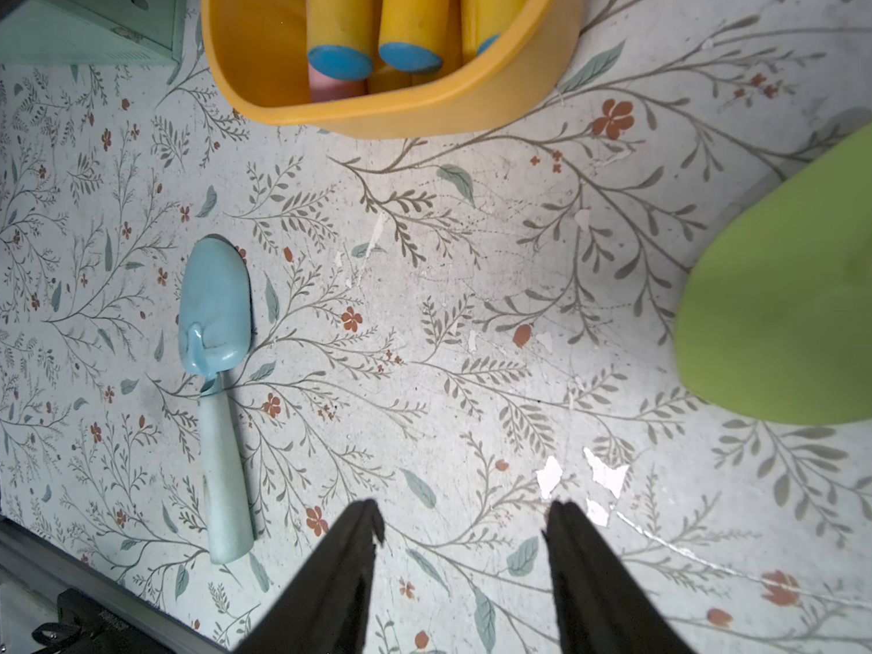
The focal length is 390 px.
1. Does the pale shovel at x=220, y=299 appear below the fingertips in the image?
no
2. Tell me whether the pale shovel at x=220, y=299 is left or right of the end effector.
left
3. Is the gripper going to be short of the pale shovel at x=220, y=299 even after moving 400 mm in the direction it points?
no
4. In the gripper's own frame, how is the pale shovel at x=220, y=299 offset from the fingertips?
167 mm to the left, 28 mm down, 171 mm forward
